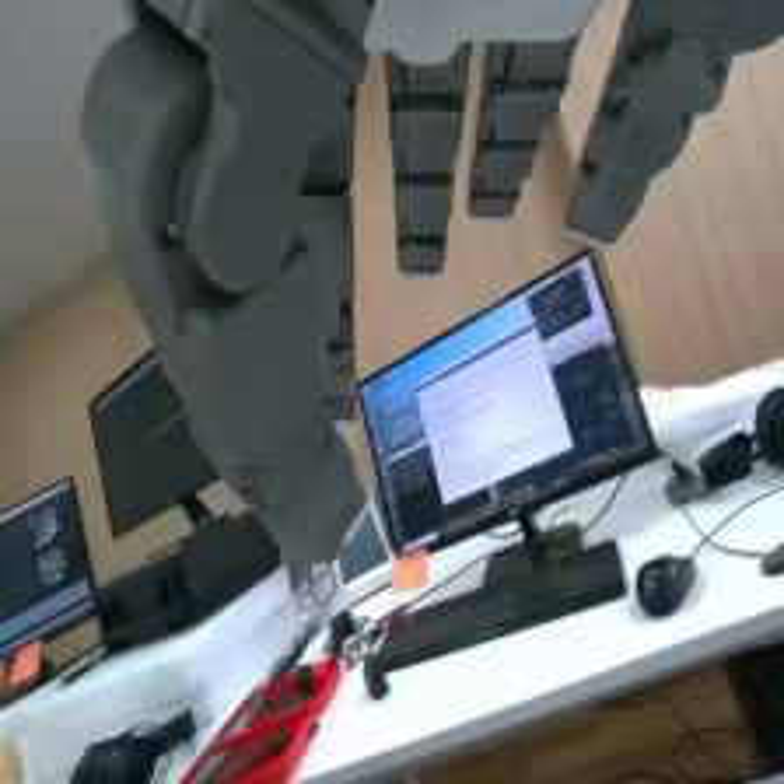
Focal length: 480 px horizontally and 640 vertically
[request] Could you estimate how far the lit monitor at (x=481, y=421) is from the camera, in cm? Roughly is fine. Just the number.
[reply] 99
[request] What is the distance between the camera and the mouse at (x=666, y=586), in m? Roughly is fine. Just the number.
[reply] 0.59
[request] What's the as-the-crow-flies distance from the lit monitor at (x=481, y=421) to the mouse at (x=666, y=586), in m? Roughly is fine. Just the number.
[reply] 0.45
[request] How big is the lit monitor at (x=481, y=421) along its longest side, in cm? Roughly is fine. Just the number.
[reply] 53
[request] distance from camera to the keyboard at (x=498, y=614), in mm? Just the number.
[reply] 767
